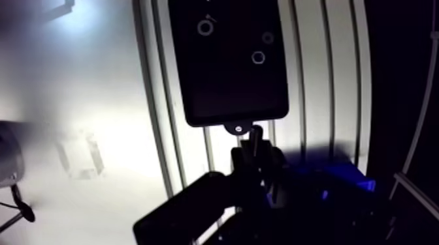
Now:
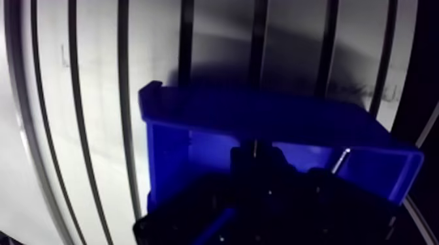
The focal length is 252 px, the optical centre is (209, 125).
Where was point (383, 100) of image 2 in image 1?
[359, 157]
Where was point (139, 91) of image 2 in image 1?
hidden
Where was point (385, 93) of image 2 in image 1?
[360, 153]
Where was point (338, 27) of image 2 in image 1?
[335, 134]
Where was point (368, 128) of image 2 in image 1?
[352, 176]
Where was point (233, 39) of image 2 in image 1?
[293, 151]
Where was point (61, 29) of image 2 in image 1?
[201, 155]
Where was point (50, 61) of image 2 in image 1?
[194, 172]
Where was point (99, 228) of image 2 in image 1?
out of view
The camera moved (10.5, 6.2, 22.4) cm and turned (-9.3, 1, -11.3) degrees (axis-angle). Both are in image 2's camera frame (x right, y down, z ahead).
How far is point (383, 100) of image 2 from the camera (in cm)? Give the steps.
In image 1: (359, 157)
Lens distortion: too large to triangulate
Estimated depth ~ 16.3 cm
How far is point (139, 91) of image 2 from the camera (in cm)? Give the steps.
In image 1: hidden, so can't triangulate
Estimated depth ~ 14.5 cm
